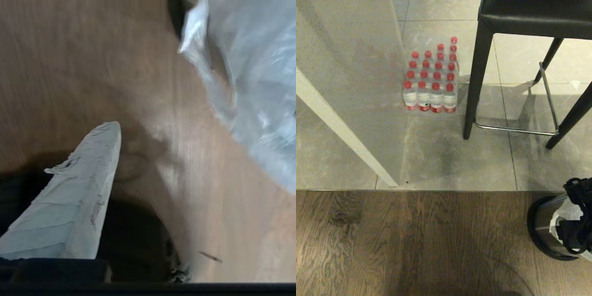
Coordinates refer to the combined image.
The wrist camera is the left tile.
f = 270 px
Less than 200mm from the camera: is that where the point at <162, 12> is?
nope
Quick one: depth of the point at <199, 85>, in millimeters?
454mm.
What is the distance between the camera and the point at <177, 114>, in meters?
Around 0.484m.
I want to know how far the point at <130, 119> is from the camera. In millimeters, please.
Its depth is about 488mm.
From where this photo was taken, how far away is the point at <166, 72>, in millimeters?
Somewhere near 441mm.
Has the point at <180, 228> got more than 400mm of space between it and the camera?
yep
